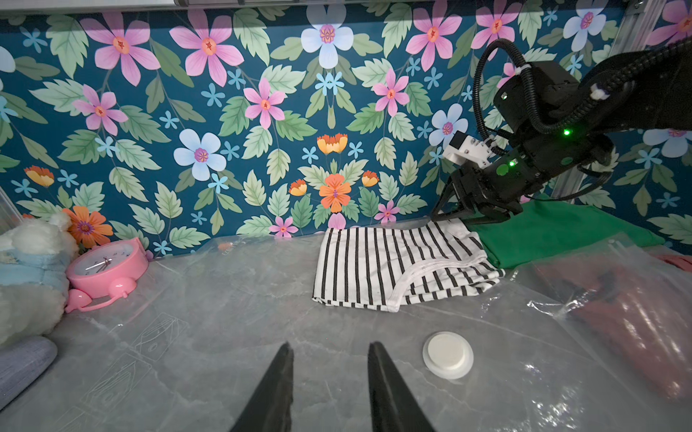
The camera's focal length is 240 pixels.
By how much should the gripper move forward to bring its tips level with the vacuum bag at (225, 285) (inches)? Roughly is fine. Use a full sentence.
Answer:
Counting only the direction the gripper points, the vacuum bag at (225, 285) is ahead of the jaw tips by 10 in.
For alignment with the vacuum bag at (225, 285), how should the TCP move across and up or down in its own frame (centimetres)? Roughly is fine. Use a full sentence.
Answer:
The sideways and vertical offset from the gripper's axis to the vacuum bag at (225, 285) is 18 cm left and 19 cm down.
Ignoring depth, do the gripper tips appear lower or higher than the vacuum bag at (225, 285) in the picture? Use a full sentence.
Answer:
The gripper tips are lower in the picture.
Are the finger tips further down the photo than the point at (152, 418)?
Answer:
No.
